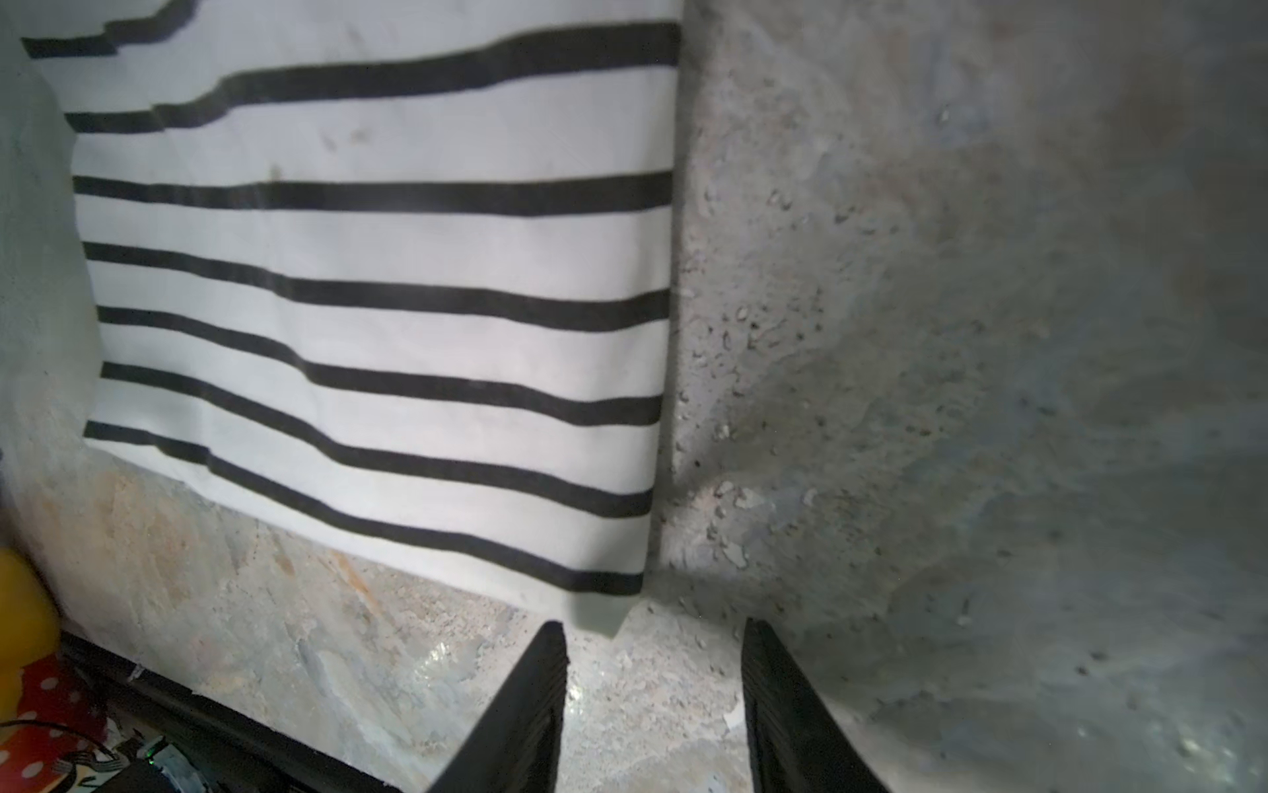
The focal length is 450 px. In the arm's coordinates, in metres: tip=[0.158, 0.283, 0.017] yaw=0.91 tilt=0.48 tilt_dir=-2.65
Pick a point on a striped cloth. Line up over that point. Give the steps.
Striped cloth: at (372, 186)
Spot straight below the gripper: (666, 607)
Gap right in the picture ≈ -0.048 m
Gap up in the picture ≈ 0.086 m
Picture right, in the arm's axes = (cos(yaw), sin(yaw)) = (cos(0.91), sin(0.91)) = (0.614, 0.790)
Picture up, in the arm's axes = (-sin(yaw), cos(yaw)) = (-0.790, 0.614)
Move = gap right · picture right + gap up · picture up = -0.048 · (0.614, 0.790) + 0.086 · (-0.790, 0.614) = (-0.097, 0.015) m
Target = tip + move = (0.158, 0.283) + (-0.097, 0.015) = (0.061, 0.298) m
Distance to move = √((-0.097)² + 0.015²) = 0.098 m
Already lined up (within 0.02 m)? 0.098 ≥ 0.02, so no
